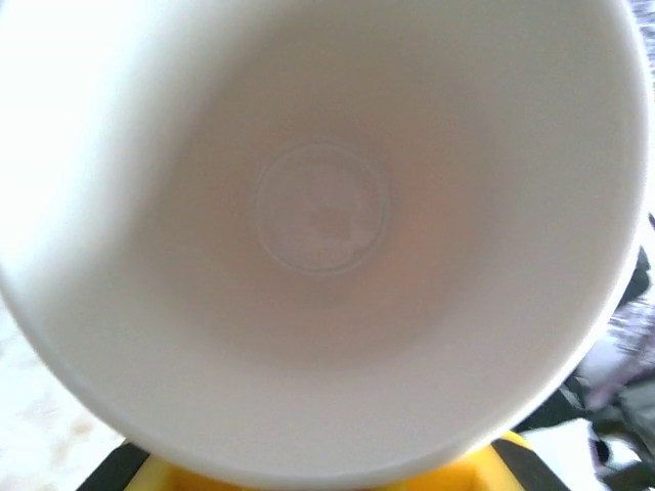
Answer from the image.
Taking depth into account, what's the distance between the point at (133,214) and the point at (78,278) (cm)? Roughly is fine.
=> 2 centimeters
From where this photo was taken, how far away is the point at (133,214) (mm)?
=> 79 millimeters
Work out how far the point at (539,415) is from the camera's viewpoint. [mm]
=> 290 millimeters
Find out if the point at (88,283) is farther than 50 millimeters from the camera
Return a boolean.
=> True
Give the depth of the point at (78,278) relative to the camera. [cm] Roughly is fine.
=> 6 centimeters
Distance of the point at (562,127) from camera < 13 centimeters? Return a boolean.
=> True
